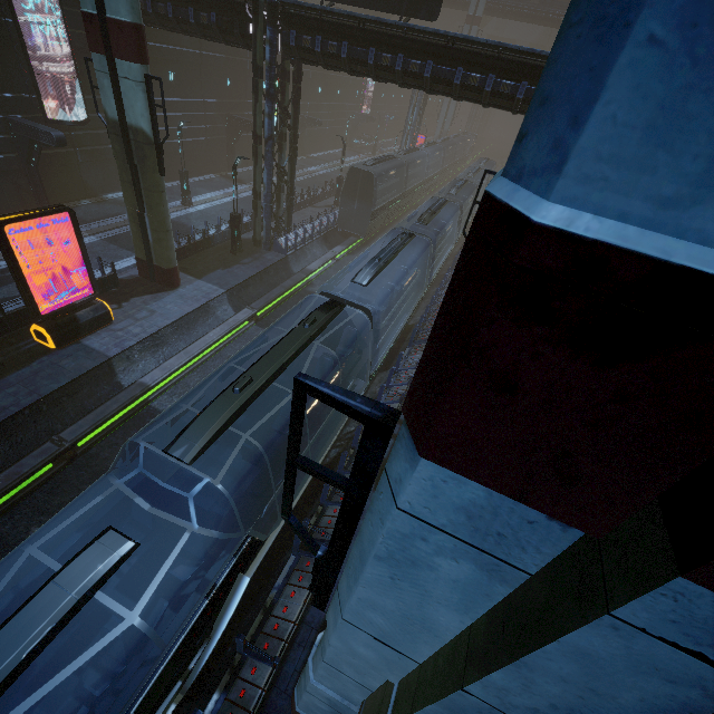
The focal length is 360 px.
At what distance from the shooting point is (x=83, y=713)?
13.9 ft

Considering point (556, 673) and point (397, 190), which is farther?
point (397, 190)

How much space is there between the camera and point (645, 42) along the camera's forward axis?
0.76 m

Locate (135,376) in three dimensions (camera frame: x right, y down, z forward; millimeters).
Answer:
(-9053, 798, 14594)

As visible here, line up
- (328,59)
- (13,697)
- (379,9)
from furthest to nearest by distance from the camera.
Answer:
(379,9) → (328,59) → (13,697)

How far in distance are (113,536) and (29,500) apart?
8.11 meters

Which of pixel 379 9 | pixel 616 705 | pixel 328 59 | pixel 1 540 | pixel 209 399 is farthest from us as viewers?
pixel 379 9

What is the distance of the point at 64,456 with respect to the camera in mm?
11586

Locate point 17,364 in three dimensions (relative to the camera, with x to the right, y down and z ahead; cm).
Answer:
(-1232, 26, 1295)

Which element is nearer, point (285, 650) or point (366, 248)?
point (285, 650)

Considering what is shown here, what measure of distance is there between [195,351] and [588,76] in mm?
16627

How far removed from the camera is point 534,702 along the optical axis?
2621 millimetres

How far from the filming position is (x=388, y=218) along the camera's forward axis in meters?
33.1

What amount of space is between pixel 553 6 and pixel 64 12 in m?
60.6

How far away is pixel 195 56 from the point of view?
28203 millimetres

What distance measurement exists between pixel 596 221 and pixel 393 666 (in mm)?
4124

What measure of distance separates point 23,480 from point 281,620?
8.65 metres

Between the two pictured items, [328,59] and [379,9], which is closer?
[328,59]

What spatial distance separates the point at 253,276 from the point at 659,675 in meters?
21.7

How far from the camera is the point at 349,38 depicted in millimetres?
15875

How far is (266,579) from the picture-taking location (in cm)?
966

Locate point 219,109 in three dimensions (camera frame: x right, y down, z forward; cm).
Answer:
(-1243, -2230, 3222)

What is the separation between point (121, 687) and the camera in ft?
17.8
